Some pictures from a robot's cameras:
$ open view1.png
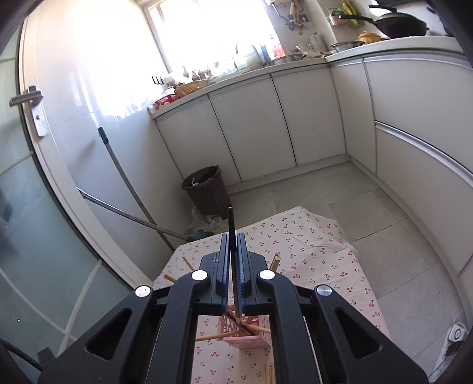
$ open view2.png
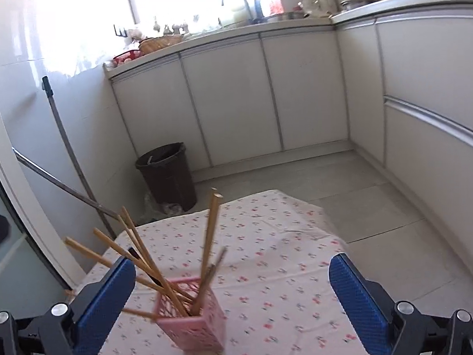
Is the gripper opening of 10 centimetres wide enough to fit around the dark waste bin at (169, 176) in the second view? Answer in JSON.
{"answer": false}

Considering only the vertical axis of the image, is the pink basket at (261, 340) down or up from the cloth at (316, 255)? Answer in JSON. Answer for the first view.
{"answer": "down"}

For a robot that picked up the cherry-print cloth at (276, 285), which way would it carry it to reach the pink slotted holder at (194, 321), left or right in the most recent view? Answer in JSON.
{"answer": "left"}

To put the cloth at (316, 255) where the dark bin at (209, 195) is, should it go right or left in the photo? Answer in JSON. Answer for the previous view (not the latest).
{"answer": "left"}

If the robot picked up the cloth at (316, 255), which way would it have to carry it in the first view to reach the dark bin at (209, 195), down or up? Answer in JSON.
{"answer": "up"}

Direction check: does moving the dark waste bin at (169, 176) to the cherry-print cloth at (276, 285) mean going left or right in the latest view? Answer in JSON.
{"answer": "right"}

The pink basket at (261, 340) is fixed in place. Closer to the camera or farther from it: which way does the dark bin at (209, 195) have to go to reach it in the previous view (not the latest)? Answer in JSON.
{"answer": "closer"}

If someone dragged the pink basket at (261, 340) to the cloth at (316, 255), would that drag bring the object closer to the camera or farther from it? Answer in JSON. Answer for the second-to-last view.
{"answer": "farther"}

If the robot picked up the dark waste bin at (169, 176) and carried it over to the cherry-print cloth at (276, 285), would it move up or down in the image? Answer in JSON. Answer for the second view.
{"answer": "down"}

